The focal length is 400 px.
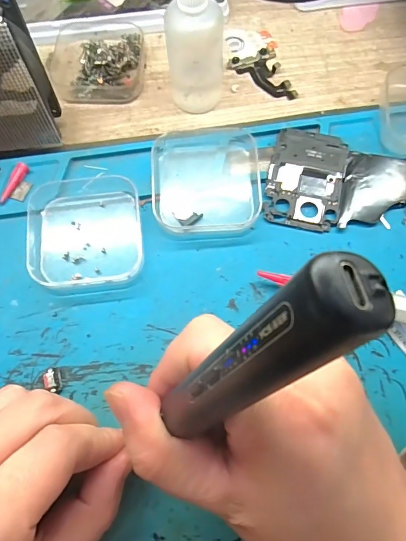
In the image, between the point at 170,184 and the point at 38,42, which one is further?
the point at 38,42

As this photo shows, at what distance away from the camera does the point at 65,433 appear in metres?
0.156

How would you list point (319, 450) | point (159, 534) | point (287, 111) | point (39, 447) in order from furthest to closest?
point (287, 111), point (159, 534), point (39, 447), point (319, 450)

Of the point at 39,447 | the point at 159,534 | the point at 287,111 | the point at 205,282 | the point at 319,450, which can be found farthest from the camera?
the point at 287,111

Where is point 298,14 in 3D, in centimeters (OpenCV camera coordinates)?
(7.5, -20.0, 30.9)

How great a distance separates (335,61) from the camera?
0.289 metres

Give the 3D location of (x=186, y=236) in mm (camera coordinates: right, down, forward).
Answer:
(-9, -20, 234)

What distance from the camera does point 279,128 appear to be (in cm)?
25.4

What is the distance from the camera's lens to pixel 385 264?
0.227 metres

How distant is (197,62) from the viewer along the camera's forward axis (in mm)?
236

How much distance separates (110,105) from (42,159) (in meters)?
0.065

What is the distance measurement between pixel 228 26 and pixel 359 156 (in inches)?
5.92

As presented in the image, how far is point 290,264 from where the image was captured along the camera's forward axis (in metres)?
0.228

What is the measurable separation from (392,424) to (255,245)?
0.116 meters

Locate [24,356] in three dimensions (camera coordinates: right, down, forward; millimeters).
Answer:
(-96, 46, 212)

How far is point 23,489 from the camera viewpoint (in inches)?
5.31

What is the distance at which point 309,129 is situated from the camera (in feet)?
0.839

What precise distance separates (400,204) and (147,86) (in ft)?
0.621

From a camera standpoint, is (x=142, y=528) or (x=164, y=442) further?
(x=142, y=528)

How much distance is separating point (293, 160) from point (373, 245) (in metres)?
0.071

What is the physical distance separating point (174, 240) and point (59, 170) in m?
0.089

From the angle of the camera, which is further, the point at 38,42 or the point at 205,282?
the point at 38,42

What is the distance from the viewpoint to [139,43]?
281mm
